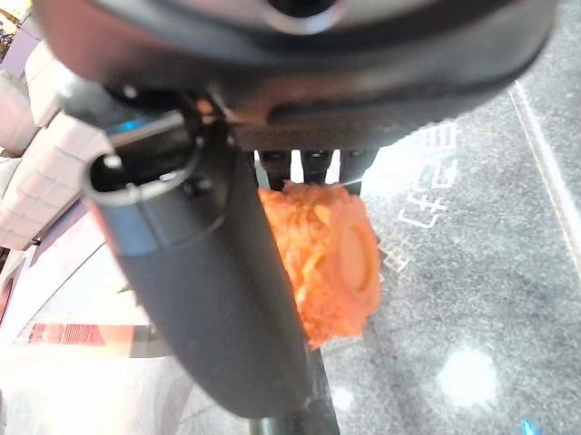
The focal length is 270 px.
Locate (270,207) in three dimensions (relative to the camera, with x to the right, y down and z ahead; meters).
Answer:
(-0.008, -0.008, 0.116)

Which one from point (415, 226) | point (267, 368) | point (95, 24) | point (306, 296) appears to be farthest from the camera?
point (415, 226)

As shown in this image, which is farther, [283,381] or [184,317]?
[283,381]

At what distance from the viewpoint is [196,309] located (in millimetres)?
51

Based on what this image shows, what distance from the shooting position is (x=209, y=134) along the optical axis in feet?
0.171

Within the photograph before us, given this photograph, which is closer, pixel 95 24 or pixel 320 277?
pixel 95 24

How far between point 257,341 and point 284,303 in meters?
0.010

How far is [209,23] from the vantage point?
1.50 inches

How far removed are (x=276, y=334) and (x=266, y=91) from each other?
52 mm

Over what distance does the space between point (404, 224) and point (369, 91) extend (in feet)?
0.484

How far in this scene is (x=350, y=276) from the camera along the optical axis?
0.112 metres

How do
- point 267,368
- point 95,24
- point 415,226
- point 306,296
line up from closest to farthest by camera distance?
point 95,24, point 267,368, point 306,296, point 415,226

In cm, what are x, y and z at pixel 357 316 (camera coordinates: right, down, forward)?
(2.8, 3.7, 11.2)

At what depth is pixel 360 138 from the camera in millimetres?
65

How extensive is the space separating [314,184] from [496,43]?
8.8 centimetres

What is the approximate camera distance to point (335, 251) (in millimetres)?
106

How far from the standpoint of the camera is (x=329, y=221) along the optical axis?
0.107 metres

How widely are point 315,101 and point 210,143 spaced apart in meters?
0.021

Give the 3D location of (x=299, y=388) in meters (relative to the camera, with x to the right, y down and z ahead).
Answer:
(0.003, 0.046, 0.077)

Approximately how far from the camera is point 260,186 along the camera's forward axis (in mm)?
138

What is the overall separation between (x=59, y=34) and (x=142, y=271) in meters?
0.037

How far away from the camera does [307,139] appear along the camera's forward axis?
6.8 cm

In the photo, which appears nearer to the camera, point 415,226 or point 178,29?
point 178,29
